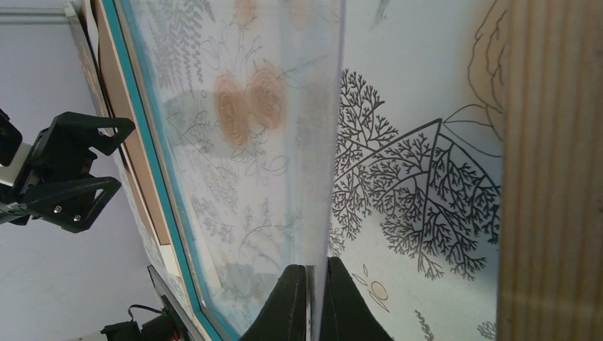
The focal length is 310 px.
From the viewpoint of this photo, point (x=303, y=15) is 10.2 centimeters away.
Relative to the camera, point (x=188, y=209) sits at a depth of 30.4 centimeters.
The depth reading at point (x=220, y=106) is 17.6 centimeters.
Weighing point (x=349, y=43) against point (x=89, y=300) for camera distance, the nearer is point (x=349, y=43).
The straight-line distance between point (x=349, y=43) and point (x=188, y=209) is 26.0 centimeters.
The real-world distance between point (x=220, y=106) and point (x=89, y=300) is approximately 95.7 centimeters.
